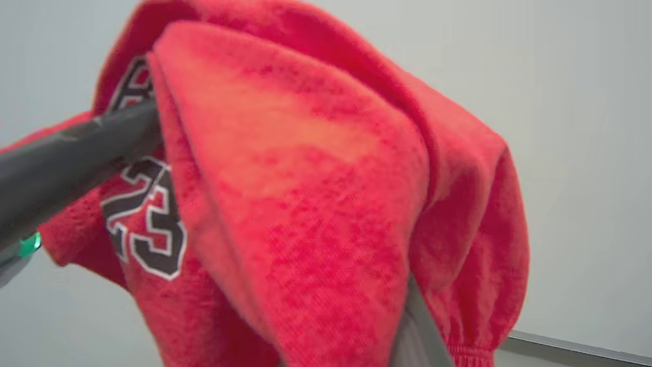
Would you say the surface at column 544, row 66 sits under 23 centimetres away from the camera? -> no
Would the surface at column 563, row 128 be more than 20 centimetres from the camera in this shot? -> yes
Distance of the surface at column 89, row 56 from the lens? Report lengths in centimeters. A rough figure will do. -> approx. 59 centimetres
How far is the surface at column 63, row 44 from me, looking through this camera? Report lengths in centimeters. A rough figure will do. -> approx. 56 centimetres
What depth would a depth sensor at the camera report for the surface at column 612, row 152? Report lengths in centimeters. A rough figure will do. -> approx. 46 centimetres
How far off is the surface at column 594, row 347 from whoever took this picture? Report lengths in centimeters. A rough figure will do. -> approx. 55 centimetres
